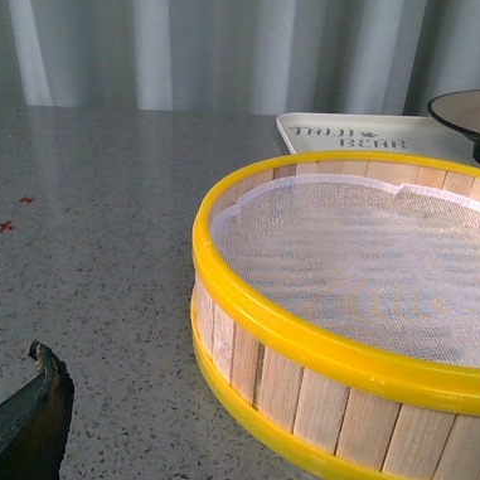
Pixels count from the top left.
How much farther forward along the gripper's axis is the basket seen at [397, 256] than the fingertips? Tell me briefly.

Roughly 19.0 cm ahead of the tips.

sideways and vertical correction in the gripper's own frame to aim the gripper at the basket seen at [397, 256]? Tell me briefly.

Move the gripper 9.1 cm right and 7.2 cm down.

